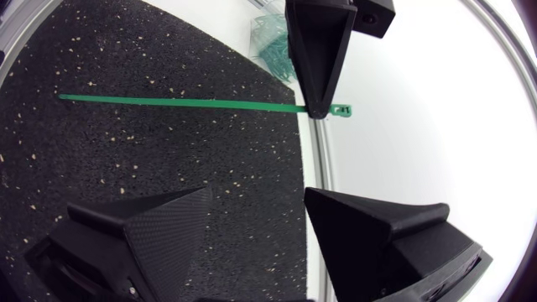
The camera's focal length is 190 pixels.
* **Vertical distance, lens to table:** 0.229 metres.
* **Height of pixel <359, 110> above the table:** 0.137 metres.
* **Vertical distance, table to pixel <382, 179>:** 0.158 metres.
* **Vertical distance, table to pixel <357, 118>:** 0.124 metres.
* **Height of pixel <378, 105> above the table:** 0.196 metres.
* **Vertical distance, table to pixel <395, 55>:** 0.315 metres.
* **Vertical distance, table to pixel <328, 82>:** 0.197 metres.
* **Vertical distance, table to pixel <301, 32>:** 0.197 metres.
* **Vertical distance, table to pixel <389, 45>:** 0.315 metres.
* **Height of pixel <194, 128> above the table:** 0.000 metres.
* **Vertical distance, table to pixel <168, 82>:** 0.000 metres.
